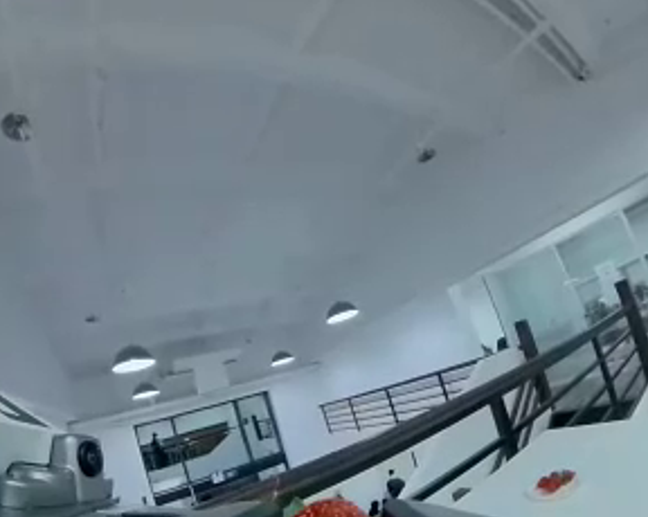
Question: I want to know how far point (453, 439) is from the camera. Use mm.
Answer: About 2682 mm.

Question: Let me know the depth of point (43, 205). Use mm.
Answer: Its depth is about 2807 mm.

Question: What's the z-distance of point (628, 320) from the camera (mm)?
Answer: Approximately 2805 mm.

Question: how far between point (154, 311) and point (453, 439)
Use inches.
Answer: Estimated: 177.9 in.

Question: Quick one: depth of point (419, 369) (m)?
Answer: 5.451 m from the camera.

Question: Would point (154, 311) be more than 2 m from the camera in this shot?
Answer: Yes.

